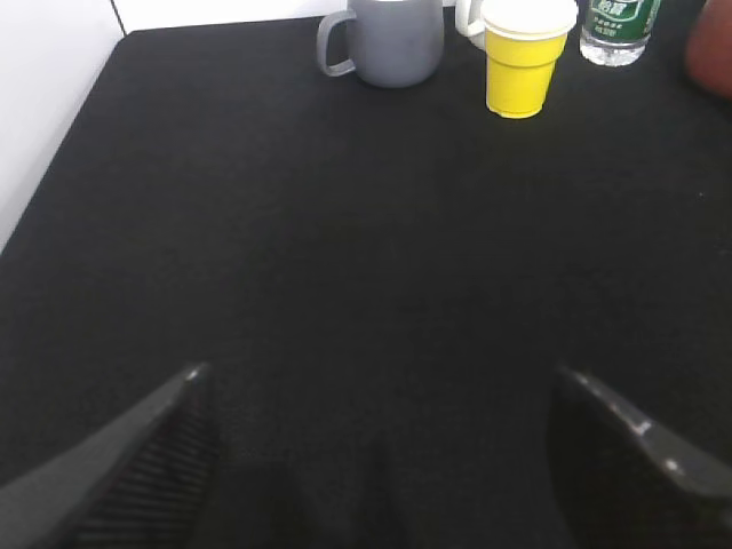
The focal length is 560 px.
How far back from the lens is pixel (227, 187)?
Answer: about 42.7 cm
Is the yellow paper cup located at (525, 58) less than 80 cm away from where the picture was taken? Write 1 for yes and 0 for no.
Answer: 1
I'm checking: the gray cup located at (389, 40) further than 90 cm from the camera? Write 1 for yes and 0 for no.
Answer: 0
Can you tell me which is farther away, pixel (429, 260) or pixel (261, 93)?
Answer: pixel (261, 93)
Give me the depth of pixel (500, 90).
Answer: about 45.6 cm
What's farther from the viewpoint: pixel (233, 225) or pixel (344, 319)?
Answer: pixel (233, 225)
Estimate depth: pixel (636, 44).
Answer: about 49.8 cm
